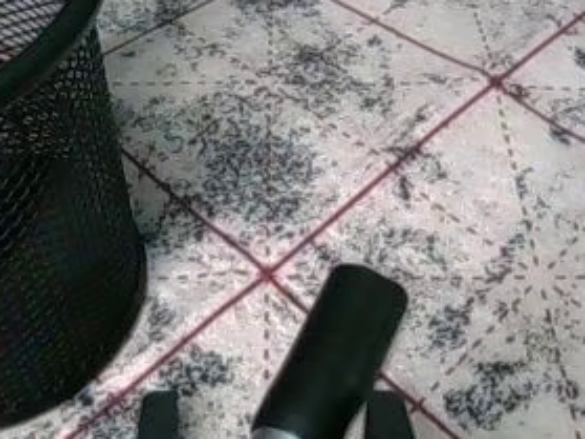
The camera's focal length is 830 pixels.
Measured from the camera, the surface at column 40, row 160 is 14 centimeters away.
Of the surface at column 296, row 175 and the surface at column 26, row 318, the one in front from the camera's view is the surface at column 26, row 318.
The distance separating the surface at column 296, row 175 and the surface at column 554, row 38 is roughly 11 centimeters.
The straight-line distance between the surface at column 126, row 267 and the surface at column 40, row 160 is 6 centimeters.
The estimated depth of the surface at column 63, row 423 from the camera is 19 centimeters.
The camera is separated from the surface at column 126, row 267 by 20 centimeters.
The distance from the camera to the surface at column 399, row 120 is 25 centimeters.
